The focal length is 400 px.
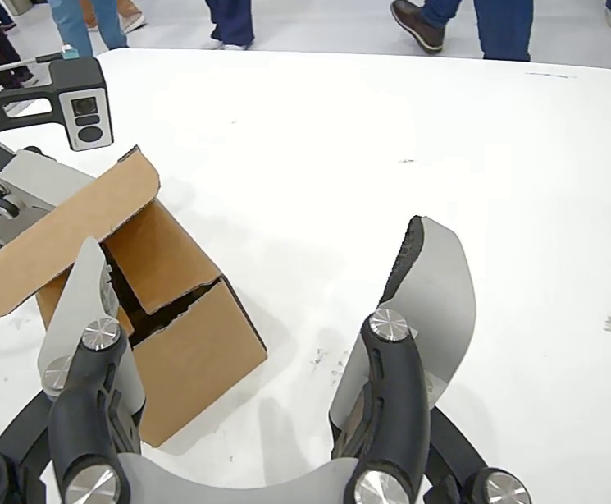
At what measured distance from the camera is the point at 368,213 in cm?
28.1

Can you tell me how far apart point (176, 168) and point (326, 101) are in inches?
6.21

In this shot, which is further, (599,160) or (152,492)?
(599,160)

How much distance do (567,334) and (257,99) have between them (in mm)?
332

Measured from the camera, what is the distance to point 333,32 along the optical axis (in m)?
1.802

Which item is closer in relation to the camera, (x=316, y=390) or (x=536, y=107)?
(x=316, y=390)

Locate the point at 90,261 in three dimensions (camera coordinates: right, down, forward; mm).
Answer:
(-64, 3, 109)

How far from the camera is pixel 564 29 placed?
1.478m

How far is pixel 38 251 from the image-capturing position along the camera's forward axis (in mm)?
132

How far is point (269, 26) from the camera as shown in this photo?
200.4 centimetres

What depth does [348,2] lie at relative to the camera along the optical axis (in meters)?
1.955

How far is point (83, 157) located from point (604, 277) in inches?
18.26

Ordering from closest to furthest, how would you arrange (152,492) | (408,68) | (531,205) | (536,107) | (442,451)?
(152,492) → (442,451) → (531,205) → (536,107) → (408,68)

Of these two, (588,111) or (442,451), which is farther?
(588,111)

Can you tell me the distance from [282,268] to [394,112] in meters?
0.178

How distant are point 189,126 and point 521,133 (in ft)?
0.998

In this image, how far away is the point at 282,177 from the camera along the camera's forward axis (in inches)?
12.64

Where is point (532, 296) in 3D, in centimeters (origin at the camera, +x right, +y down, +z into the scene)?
(12.1, 2.4, 22.4)

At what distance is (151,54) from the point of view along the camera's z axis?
534 mm

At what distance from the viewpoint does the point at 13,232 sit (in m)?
0.211

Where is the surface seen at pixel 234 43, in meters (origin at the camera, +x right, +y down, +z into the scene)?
(-0.356, -1.016, 1.828)

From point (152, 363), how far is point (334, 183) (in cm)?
19.0

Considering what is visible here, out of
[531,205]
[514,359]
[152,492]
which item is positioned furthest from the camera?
[531,205]
